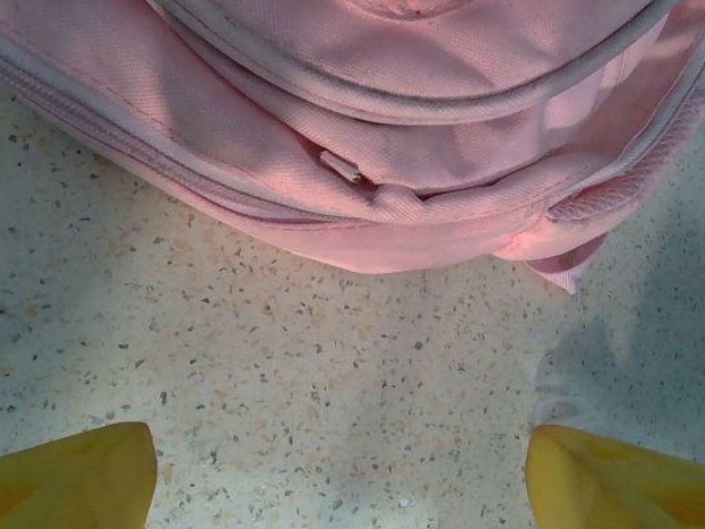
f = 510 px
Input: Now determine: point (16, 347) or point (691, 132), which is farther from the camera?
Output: Point (691, 132) is more distant.
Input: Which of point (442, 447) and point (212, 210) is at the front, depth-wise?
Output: Point (212, 210), it seems.
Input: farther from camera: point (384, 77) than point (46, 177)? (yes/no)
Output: No.
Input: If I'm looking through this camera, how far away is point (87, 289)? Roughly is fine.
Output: Point (87, 289) sits about 6 inches away.
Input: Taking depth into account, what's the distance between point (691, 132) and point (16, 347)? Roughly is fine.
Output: Around 10 inches, point to point.
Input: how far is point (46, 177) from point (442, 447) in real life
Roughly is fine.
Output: roughly 7 inches
